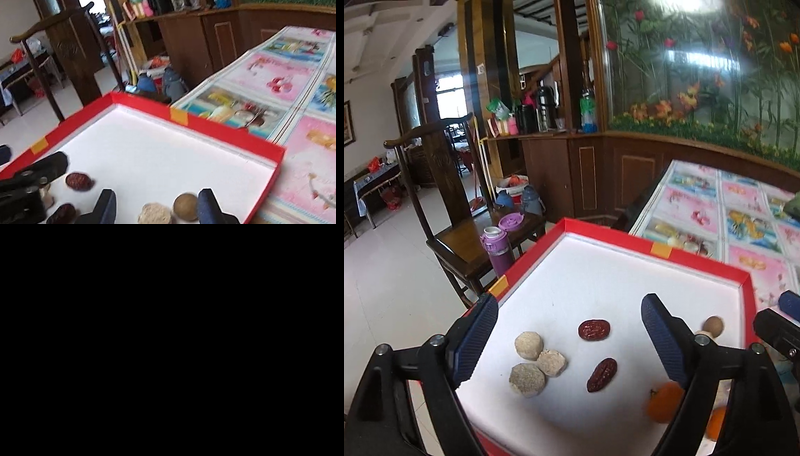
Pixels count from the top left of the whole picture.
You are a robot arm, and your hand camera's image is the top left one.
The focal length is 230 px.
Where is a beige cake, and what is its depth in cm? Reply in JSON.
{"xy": [155, 220], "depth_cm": 15.9}
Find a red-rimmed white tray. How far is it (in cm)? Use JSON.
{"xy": [195, 120], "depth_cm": 23.3}
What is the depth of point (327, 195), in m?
0.146
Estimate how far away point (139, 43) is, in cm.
194.0
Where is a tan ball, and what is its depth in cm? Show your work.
Location: (186, 207)
Edges: (184, 192), (185, 222)
Size in the image = sqrt((185 - 184)**2 + (222 - 192)**2) = 30 px
Real size ~ 2.2 cm
Depth = focal length * real size / size in the image = 230 * 2.2 / 30 = 16.9 cm
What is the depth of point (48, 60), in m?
3.183
